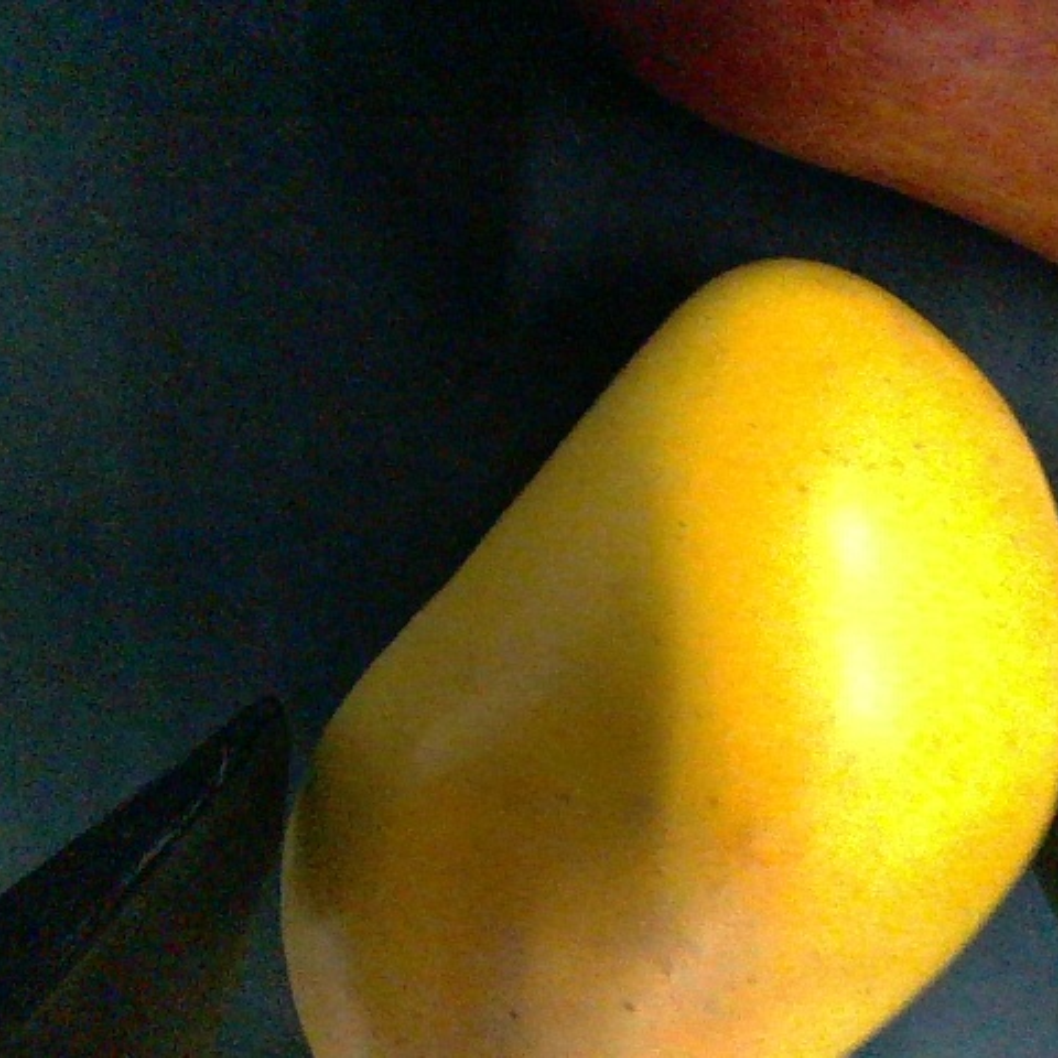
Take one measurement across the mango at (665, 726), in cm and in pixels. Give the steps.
True size ≈ 5.8 cm
Edge pixels: (470, 559), (945, 966)
Size in the image = √((945 - 470)² + (966 - 559)²) = 626 px
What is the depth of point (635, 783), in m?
0.071
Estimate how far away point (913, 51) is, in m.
0.060
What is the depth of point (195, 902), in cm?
7.9
